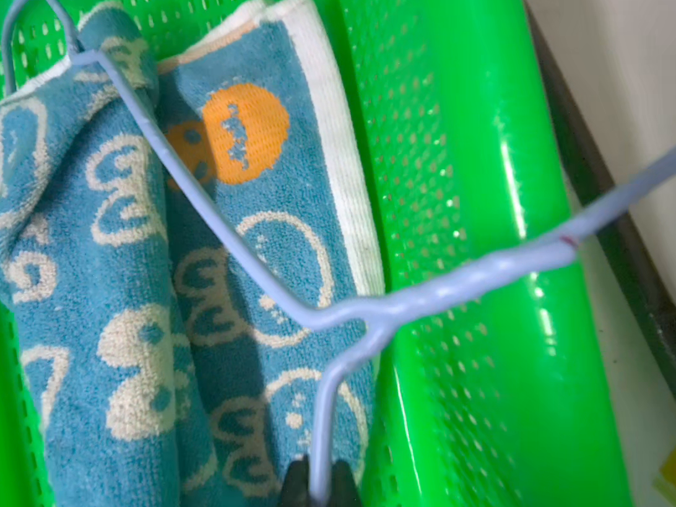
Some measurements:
Depth to the point at (537, 363), please. 0.088 m
Is the point at (43, 498) farther from the camera than the point at (474, 197), or is it the other way around? The point at (43, 498)
Guess how far the point at (205, 38) is from the lens. 0.168 m
At what distance from the camera does the point at (377, 500) appear? 0.183 m
Compute the depth of the point at (285, 147) in camera coordinates. 0.166 m
Straight-line distance, the point at (537, 363) to the point at (377, 500)? 0.126 m
Q: distance between the point at (260, 42) and the point at (474, 197)? 0.110 m
